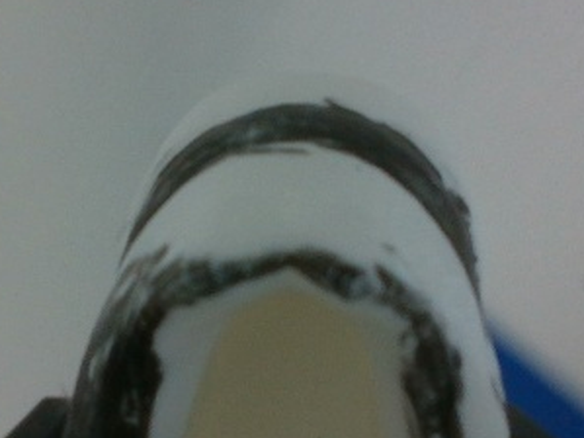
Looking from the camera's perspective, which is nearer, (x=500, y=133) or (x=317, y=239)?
(x=317, y=239)

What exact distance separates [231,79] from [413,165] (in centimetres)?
4.7

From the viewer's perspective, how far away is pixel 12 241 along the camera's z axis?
21.9cm

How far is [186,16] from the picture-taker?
211 mm

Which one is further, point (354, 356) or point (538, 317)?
point (538, 317)

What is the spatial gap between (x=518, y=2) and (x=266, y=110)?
61 millimetres

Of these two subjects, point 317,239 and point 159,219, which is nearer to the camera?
point 317,239

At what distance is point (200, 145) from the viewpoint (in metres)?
0.20

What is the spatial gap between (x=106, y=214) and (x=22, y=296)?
3.1 cm

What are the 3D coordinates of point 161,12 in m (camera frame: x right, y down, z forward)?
(-0.032, -0.050, 0.212)

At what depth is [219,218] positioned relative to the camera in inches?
4.73

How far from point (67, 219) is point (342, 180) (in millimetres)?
74

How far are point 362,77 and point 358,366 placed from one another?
0.13m

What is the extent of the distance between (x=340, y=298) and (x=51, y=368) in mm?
148

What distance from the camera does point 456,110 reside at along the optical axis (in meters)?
0.21

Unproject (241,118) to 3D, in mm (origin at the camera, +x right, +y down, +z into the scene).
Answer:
(-12, -24, 208)

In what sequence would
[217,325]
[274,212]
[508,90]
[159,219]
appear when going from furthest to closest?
[508,90] > [159,219] > [274,212] > [217,325]

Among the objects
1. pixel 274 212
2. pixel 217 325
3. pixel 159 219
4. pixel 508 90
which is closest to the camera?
pixel 217 325

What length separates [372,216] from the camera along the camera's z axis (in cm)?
17.3

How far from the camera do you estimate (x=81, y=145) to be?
0.708ft

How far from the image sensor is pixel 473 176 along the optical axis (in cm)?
20.6

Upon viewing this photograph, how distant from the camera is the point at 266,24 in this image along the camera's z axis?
0.21 meters

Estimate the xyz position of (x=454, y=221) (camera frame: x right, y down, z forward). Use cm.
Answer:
(3.7, 0.1, 20.5)
